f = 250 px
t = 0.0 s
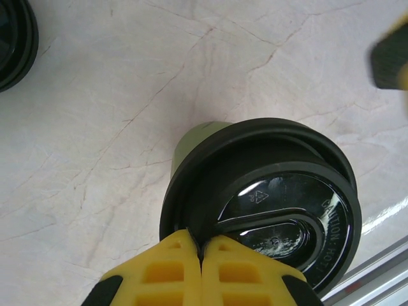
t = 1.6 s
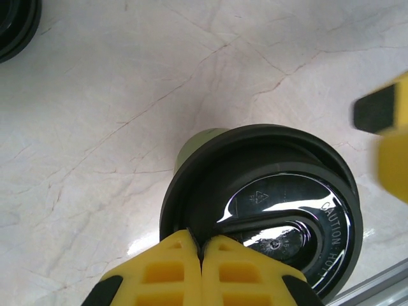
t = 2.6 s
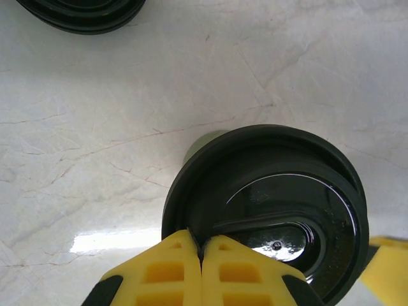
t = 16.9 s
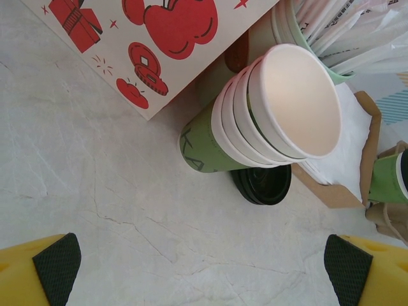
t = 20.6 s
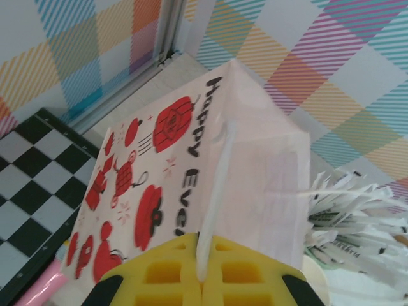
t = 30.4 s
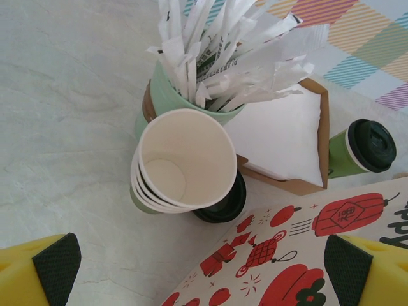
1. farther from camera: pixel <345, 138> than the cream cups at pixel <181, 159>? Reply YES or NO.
YES.
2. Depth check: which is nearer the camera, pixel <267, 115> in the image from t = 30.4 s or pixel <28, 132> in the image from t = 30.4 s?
Pixel <28, 132> in the image from t = 30.4 s.
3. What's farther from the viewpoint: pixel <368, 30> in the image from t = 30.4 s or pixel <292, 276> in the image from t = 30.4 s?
Pixel <368, 30> in the image from t = 30.4 s.
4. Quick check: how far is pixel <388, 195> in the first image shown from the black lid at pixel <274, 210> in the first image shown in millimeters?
231 mm.
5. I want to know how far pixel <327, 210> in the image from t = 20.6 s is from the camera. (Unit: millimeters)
373 mm.
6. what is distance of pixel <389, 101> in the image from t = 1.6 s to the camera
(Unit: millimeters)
126 mm.
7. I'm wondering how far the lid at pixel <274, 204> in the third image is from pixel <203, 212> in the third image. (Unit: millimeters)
26 mm.
